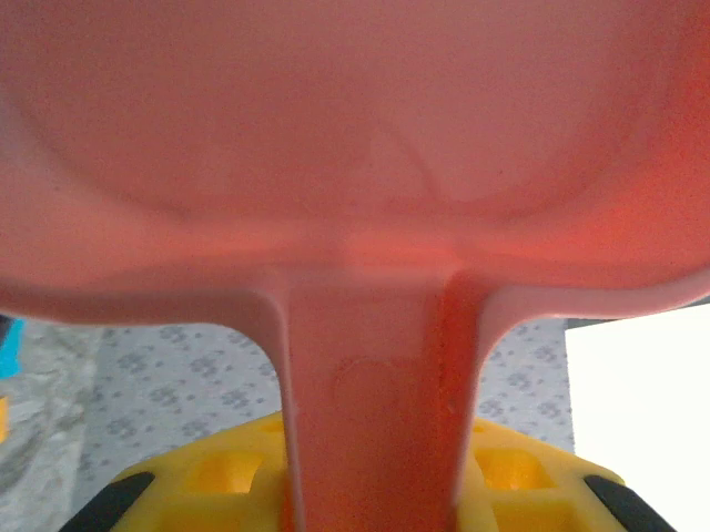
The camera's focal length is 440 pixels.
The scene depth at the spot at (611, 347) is 94.9 cm.
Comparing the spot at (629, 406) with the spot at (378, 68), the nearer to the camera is the spot at (378, 68).
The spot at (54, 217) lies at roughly 7.5 cm from the camera.
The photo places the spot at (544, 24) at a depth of 8.3 cm.
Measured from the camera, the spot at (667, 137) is 8.1 cm away.
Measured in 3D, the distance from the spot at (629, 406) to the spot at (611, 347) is 12.6 cm.
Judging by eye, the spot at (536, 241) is 8.0 cm from the camera.
